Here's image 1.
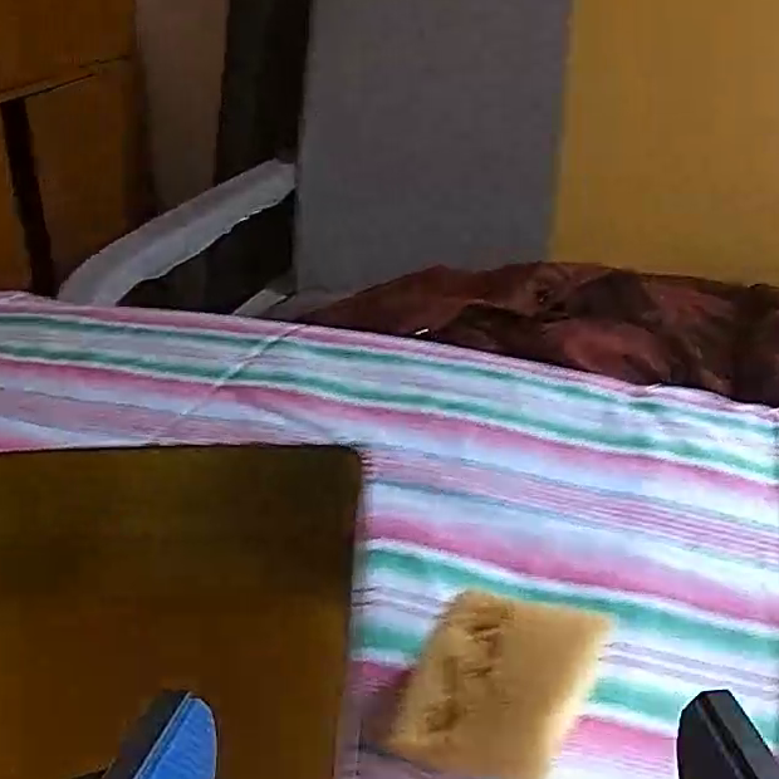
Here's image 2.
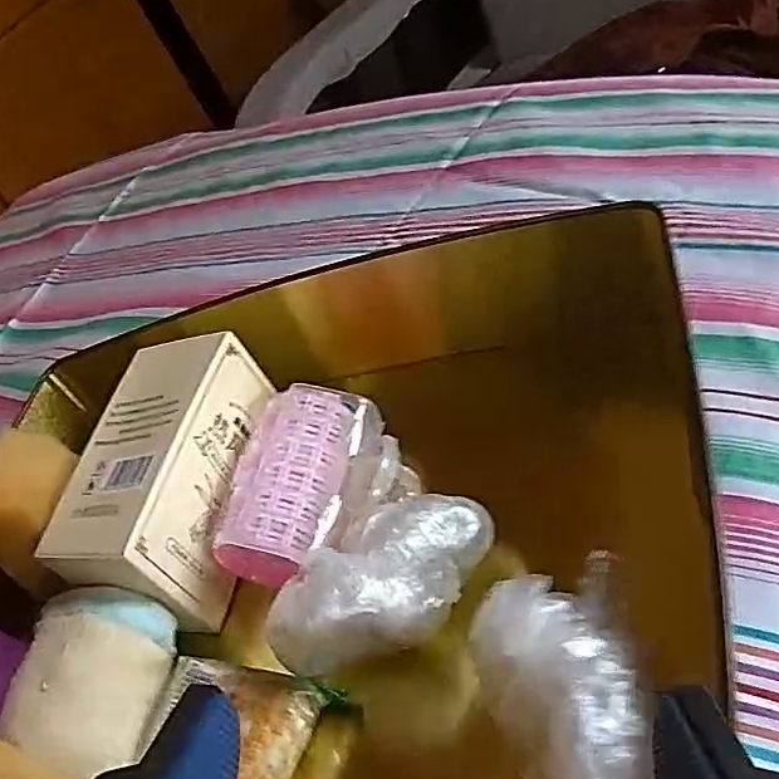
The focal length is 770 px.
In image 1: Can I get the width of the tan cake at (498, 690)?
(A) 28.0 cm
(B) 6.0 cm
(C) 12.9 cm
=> B
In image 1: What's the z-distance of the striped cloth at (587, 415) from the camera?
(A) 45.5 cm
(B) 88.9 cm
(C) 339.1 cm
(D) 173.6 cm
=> A
